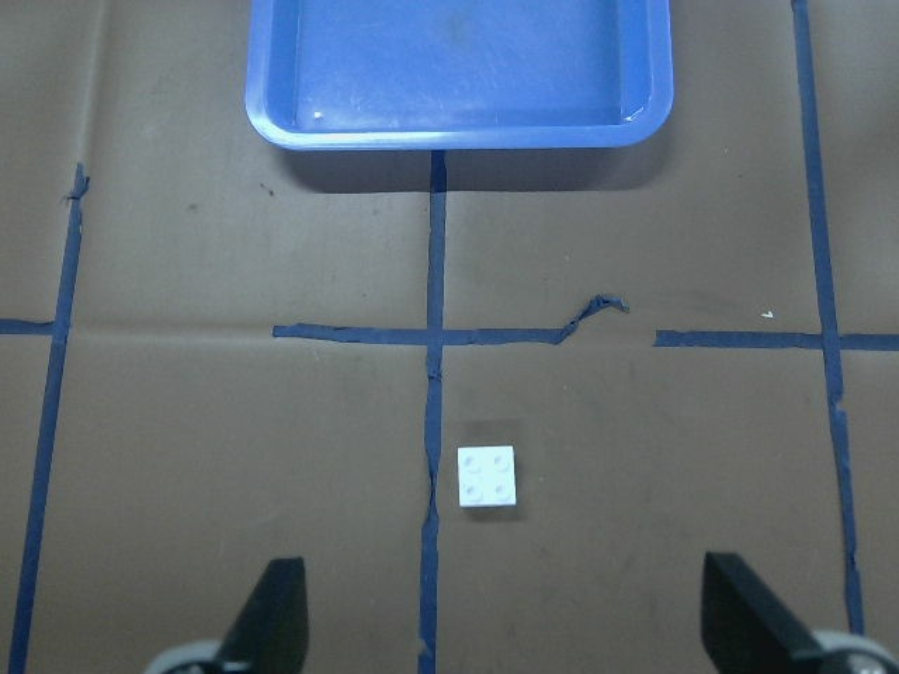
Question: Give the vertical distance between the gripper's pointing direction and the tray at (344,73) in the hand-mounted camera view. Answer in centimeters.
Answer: 20.3 up

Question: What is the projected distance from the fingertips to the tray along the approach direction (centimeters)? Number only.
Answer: 30.4

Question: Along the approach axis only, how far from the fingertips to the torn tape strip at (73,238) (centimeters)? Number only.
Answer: 27.9

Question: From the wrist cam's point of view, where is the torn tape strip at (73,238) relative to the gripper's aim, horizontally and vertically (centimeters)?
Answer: 26.1 left, then 9.3 up

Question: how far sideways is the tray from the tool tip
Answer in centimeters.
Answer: 8.5 left

